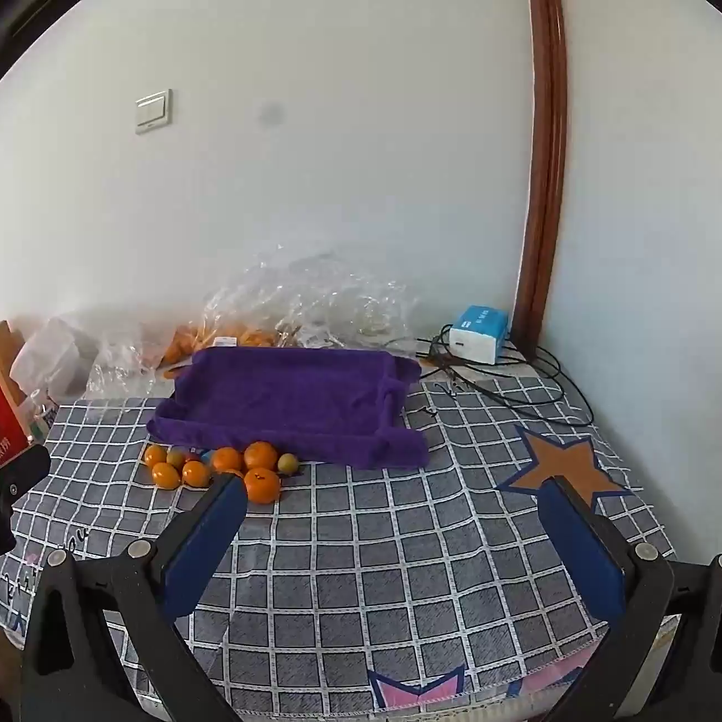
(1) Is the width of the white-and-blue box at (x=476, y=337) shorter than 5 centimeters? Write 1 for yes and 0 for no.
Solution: 0
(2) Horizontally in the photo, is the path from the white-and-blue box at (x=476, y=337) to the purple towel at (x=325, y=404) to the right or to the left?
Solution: left
